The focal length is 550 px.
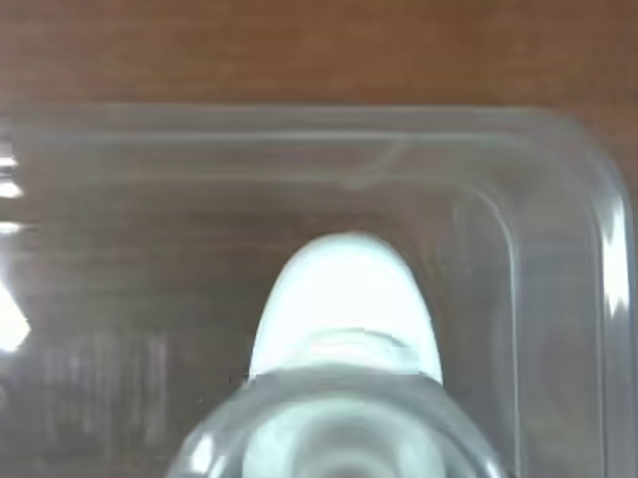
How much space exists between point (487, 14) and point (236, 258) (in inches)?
4.83

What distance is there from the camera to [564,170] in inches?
7.45

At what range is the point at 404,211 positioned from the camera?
0.188 m

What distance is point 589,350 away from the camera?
18.7cm

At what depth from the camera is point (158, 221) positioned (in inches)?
7.36

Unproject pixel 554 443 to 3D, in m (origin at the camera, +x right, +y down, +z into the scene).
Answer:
(0.083, 0.072, 0.186)

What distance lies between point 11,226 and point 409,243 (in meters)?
0.131

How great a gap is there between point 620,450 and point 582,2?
16.1 centimetres

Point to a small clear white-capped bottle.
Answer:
(330, 372)

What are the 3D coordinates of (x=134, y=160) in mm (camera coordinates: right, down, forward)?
(-61, -26, 188)

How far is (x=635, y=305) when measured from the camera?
0.187 metres

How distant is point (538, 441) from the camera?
0.610 ft

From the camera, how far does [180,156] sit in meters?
0.188

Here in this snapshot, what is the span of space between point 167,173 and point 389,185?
75mm

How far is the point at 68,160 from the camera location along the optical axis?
7.37 inches
